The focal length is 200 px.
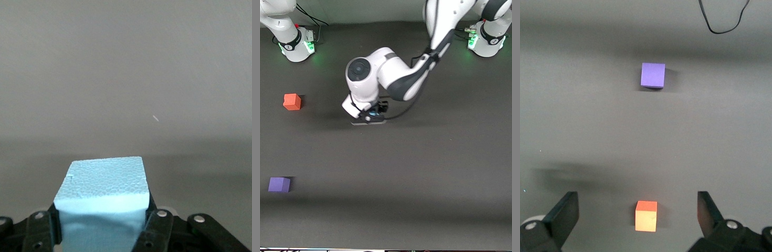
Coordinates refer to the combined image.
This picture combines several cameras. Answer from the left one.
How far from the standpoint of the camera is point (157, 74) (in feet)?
0.94

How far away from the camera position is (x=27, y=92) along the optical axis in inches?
11.35

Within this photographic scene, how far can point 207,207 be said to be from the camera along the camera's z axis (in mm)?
326

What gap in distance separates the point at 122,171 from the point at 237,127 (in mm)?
233

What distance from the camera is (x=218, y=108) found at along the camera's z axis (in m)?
0.30

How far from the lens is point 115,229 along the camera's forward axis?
0.404 feet

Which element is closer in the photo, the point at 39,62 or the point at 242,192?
the point at 39,62

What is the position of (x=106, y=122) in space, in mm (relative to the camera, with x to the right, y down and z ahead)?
(-29, -5, 298)

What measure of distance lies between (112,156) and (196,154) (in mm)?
128

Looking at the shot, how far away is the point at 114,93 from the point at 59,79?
0.08 meters

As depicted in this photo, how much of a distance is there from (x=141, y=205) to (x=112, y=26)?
0.788ft

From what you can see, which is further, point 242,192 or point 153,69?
point 242,192

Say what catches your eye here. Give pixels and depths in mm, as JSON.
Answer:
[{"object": "blue block", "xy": [103, 181], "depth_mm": 134}]

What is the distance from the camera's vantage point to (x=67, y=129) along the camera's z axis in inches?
11.76

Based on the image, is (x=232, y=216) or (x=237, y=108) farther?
(x=232, y=216)

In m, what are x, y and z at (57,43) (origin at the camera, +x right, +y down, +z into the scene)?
(-0.094, -0.114, 0.277)

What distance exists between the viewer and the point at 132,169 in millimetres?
147

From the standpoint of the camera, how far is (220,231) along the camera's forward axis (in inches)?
3.85
